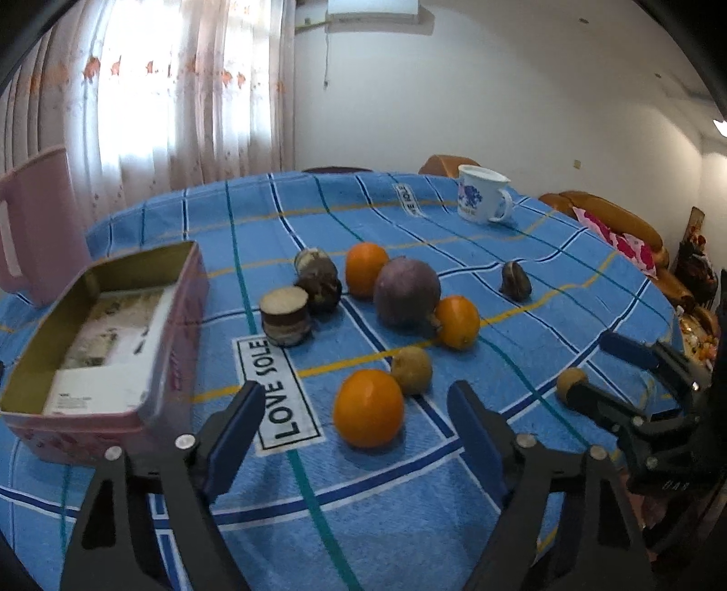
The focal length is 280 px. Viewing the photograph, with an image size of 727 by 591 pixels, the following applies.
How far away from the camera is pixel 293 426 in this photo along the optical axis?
13.6cm

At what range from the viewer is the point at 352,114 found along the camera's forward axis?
2.06 meters

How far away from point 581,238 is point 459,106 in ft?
7.67

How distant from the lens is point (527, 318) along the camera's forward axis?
22.0 centimetres

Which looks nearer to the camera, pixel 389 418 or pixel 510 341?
pixel 389 418

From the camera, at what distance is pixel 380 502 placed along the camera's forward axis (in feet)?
0.34

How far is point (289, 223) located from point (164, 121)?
119.6cm

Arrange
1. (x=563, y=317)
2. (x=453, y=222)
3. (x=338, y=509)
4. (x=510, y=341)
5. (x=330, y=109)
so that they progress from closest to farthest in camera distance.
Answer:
(x=338, y=509) < (x=510, y=341) < (x=563, y=317) < (x=453, y=222) < (x=330, y=109)

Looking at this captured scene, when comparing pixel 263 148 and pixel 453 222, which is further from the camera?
pixel 263 148

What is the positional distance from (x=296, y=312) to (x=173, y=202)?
1.222ft

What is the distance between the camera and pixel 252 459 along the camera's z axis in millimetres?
117

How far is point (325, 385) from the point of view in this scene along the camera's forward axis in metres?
0.16

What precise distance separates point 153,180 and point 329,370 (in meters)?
1.31

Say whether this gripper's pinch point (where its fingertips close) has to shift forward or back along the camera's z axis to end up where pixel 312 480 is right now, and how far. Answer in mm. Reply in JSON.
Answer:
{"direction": "back", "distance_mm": 19}

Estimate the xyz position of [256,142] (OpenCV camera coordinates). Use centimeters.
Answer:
(-74.0, -126.2, 171.8)

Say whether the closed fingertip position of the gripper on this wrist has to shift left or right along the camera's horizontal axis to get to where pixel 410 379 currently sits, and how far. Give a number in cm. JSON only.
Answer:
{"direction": "right", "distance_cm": 3.0}

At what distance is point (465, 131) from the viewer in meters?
1.98

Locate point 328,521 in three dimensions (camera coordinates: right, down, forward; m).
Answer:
(-0.012, 0.092, 0.095)

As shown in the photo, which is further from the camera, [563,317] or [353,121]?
[353,121]

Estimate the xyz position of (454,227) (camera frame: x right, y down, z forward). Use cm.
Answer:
(16.1, -13.5, 41.7)

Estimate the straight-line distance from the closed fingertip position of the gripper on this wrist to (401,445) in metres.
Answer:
0.04

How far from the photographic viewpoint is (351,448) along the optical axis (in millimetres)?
127

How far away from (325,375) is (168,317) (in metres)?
0.10

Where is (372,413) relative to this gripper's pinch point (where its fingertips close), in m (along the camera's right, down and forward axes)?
(0.008, 0.010, -0.015)

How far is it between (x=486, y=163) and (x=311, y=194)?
7.957ft

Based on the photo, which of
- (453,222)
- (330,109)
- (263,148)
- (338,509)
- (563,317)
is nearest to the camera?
(338,509)

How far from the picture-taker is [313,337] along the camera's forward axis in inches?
7.68
